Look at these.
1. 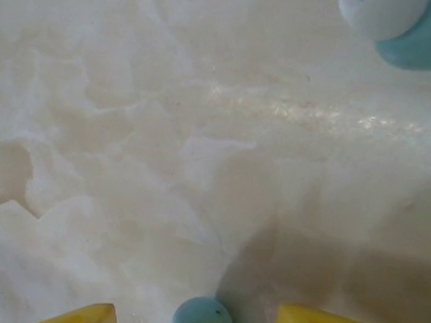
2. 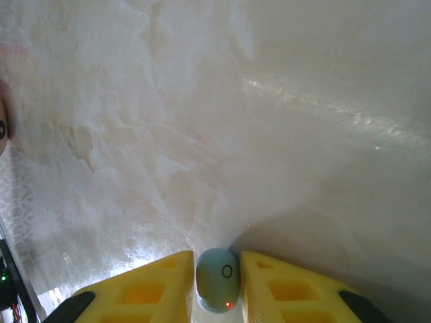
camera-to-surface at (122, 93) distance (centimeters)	14
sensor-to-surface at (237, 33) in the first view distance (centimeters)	10
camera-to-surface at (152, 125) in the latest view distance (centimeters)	12
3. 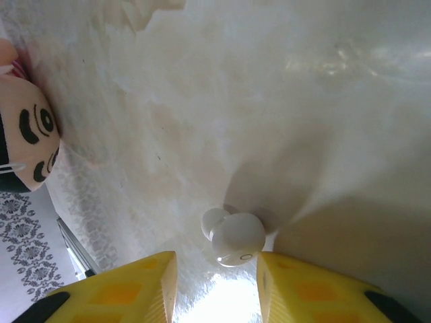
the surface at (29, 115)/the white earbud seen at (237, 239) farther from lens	surface at (29, 115)
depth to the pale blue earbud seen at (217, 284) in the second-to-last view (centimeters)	9
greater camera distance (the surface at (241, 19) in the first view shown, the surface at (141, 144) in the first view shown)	surface at (141, 144) in the first view shown
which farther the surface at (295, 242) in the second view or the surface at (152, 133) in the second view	surface at (152, 133) in the second view
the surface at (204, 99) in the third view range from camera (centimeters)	9
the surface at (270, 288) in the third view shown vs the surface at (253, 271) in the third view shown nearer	surface at (270, 288) in the third view shown
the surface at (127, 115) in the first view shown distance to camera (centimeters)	12
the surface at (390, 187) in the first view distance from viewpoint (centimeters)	8
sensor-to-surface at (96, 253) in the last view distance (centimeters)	35
